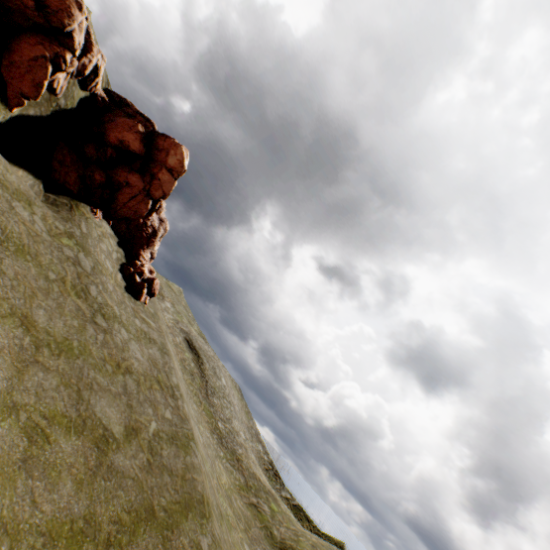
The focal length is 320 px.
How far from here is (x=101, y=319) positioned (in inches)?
643

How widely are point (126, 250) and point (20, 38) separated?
1324 cm

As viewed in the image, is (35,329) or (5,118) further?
(5,118)

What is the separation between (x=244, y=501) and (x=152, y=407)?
61.2ft

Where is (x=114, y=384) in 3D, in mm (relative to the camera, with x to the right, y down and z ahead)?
(-7431, 4987, 14935)

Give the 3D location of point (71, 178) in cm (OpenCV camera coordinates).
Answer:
(-1222, -582, 1903)

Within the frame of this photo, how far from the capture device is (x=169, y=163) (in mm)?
24057

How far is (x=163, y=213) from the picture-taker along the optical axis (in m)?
27.7

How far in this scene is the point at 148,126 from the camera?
2442 centimetres

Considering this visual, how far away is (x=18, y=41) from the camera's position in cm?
1435

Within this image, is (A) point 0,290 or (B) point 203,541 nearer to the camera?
(A) point 0,290

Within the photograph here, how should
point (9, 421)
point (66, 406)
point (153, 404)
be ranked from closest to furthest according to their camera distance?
1. point (9, 421)
2. point (66, 406)
3. point (153, 404)

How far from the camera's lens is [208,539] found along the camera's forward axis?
15.3m

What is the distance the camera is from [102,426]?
42.3 ft

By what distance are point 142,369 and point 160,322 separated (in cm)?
636

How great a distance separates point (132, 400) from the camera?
612 inches

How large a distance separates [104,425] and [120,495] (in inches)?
102

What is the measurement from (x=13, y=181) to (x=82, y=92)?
1017 cm

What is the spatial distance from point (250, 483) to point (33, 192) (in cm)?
3116

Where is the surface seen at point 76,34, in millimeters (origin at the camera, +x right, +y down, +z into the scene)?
(-10274, -12484, 16120)

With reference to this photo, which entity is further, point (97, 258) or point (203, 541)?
point (97, 258)

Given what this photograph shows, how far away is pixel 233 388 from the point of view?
5807cm

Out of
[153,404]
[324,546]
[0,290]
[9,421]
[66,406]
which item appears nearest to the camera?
[9,421]
